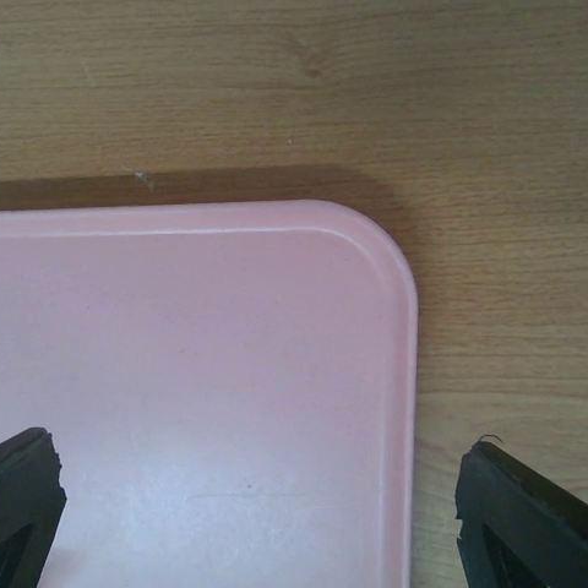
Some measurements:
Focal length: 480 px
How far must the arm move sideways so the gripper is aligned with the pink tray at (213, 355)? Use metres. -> 0.018 m to the left
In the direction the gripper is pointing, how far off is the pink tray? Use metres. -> 0.076 m
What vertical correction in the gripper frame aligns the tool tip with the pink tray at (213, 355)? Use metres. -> 0.024 m down
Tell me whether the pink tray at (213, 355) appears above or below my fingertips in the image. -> above
